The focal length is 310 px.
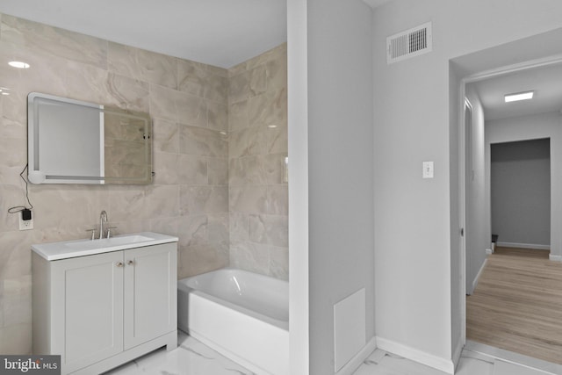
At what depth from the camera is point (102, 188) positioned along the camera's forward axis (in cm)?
254

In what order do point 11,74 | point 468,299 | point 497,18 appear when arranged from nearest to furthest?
point 497,18, point 11,74, point 468,299

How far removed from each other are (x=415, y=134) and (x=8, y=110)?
2.82 metres

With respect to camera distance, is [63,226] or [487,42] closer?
[487,42]

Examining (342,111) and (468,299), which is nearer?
(342,111)

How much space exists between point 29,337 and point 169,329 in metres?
0.95

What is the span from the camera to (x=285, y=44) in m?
2.84

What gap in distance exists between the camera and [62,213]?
7.65ft

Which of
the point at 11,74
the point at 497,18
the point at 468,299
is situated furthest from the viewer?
the point at 468,299

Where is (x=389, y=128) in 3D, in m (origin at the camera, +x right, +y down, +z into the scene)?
(0.80, -0.43, 2.26)

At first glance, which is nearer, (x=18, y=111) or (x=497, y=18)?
(x=497, y=18)

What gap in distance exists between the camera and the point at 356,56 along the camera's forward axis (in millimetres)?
2152

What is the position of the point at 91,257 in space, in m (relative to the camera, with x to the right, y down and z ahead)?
(-1.22, 0.45, 1.97)

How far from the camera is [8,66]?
2107mm

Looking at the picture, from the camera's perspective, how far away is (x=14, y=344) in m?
2.13

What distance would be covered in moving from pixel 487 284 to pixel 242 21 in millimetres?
4035

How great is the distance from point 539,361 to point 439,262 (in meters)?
0.98

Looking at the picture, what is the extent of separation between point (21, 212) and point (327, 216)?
6.98 ft

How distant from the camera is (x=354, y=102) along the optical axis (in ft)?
6.95

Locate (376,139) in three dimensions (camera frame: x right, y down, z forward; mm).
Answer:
(724, -367, 2332)

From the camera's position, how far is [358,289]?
2.13m

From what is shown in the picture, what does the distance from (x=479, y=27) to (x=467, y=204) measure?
6.20ft

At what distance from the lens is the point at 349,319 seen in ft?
6.62
